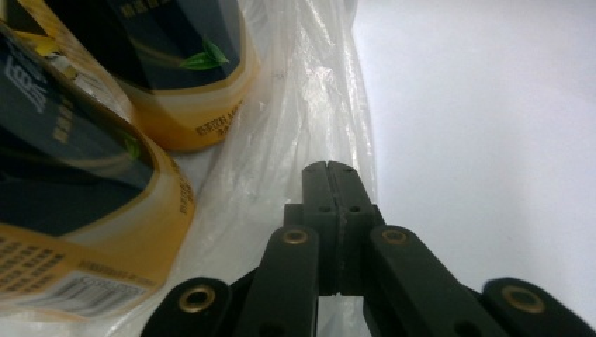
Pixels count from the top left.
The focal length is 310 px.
How far apart, point to point, are the spot at <72, 211> and the bag at <295, 106>? [cm] Format: JSON
Answer: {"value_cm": 8.3}
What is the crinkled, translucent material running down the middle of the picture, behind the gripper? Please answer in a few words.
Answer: Clear plastic, apparently a bag
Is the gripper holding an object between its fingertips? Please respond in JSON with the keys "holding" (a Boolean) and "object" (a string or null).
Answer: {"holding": false, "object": null}
I need to know which of pixel <413, 172> and pixel <96, 24> is farther from the camera. Format: JSON
Answer: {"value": "pixel <413, 172>"}
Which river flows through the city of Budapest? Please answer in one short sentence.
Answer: The Danube flows through Budapest.
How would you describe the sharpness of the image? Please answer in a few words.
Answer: Somewhat soft and slightly blurry
How far does the spot at <72, 211> lie from the point of view of this shot? [cm] Format: JSON
Answer: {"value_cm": 6.1}
